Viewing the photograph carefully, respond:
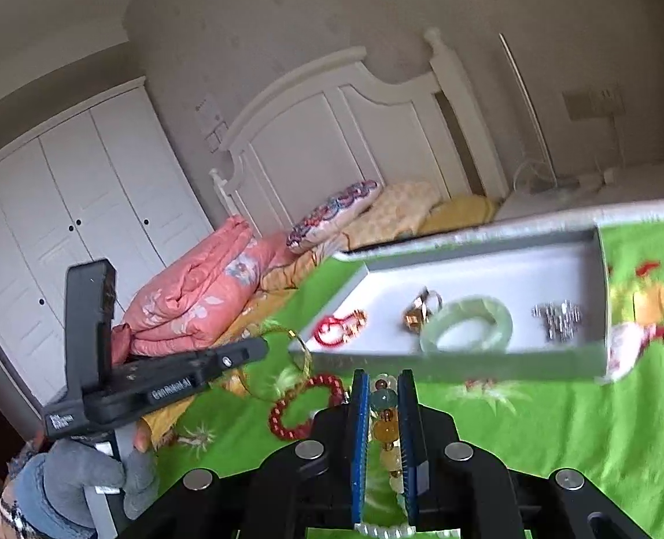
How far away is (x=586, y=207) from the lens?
0.65m

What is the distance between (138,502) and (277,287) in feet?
3.40

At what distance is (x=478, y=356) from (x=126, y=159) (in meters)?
2.43

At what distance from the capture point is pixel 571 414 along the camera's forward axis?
164mm

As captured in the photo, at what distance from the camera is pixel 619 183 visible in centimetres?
66.2

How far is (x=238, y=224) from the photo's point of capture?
1400 millimetres

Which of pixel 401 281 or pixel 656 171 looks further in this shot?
pixel 656 171

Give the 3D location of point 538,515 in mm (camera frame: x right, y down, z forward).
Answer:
(42, 52, 52)

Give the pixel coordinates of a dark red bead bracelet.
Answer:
(303, 404)

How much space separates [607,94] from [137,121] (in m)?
2.52

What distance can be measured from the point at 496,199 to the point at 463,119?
27.5cm

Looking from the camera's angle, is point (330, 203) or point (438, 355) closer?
point (438, 355)

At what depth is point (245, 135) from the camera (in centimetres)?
162.1

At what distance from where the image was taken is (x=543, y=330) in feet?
0.78

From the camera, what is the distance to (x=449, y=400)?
0.762ft

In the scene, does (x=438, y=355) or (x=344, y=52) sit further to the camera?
(x=344, y=52)

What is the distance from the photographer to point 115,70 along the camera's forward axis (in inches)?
78.28

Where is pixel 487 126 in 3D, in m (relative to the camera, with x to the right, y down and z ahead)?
(0.461, -0.449, 0.958)
